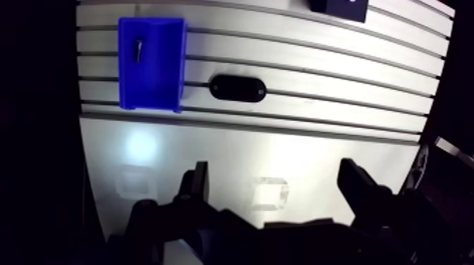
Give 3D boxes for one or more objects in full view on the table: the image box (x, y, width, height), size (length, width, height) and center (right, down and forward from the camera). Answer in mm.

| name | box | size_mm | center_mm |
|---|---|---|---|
| blue plastic bin | [119, 18, 68, 95] | [158, 107, 76] | [-135, -112, 426] |

